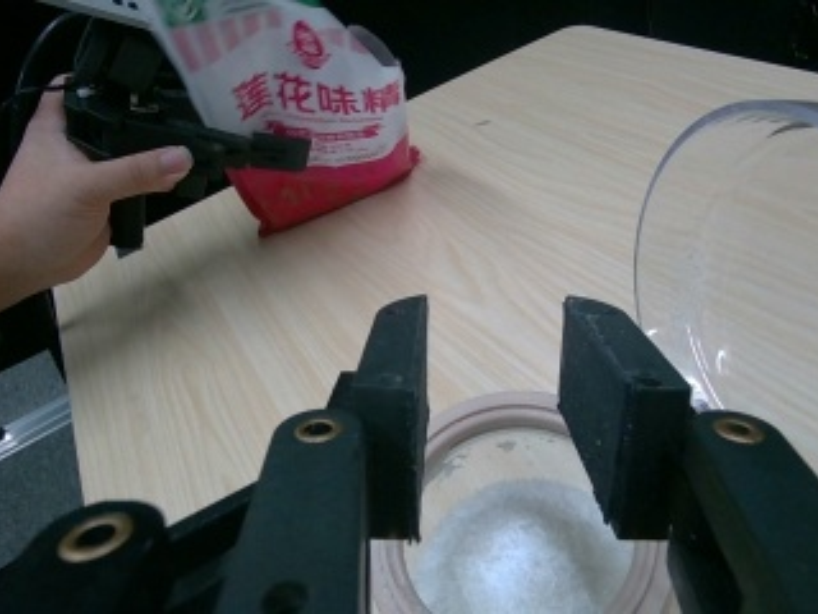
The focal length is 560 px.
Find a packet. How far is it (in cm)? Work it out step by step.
Pixel: (292, 75)
Edges: (210, 124), (375, 38)
Size in the image = sqrt((375 - 210)^2 + (124 - 38)^2) = 186 px
Physical size: about 11.6 cm
Depth = focal length * physical size / size in the image = 560 * 11.6 / 186 = 34.9 cm
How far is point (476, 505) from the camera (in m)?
0.166
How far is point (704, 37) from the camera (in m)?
1.400
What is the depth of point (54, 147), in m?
0.310
